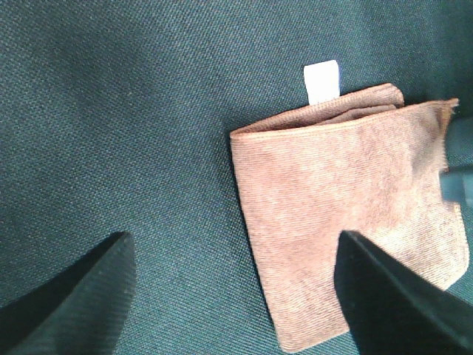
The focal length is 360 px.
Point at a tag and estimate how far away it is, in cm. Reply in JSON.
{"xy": [321, 81], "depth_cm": 26.2}
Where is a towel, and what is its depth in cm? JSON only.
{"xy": [347, 214], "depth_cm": 25.6}
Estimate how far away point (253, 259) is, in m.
0.25
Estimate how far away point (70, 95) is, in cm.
19.9
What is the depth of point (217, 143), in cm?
23.4
